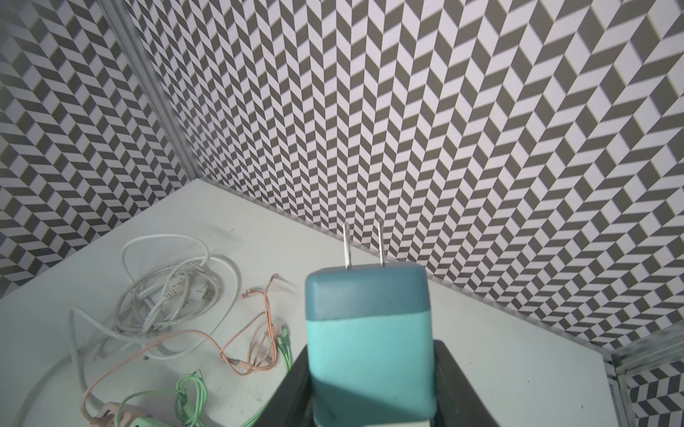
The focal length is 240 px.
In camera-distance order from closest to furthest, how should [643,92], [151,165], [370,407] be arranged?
[370,407], [643,92], [151,165]

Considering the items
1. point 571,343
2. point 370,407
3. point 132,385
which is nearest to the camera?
point 370,407

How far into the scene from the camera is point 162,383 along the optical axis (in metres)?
0.382

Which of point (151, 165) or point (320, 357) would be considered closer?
point (320, 357)

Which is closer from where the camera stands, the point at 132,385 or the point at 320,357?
the point at 320,357

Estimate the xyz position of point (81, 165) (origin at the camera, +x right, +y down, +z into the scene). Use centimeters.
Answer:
(-63.9, -12.4, 53.9)

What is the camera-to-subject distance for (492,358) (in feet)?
1.497

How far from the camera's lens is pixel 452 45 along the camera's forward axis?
310 millimetres

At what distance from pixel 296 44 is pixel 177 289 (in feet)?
1.555

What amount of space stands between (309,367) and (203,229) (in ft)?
2.149

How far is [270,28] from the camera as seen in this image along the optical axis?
1.298 ft

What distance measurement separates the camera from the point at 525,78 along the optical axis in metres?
0.298

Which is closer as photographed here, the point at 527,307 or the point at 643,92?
the point at 643,92

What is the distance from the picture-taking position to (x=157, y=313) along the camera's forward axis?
426 millimetres

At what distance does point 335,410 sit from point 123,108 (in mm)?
814

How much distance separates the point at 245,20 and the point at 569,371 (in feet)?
2.723

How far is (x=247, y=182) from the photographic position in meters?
0.665

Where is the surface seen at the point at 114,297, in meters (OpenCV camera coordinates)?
(-0.492, 0.135, 0.468)

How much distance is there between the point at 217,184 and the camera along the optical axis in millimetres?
722

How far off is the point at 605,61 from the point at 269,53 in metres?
0.473

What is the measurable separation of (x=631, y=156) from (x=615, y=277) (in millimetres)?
212

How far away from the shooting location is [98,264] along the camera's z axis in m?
0.512

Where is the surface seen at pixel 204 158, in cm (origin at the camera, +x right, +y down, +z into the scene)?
(-46.3, -17.6, 68.9)
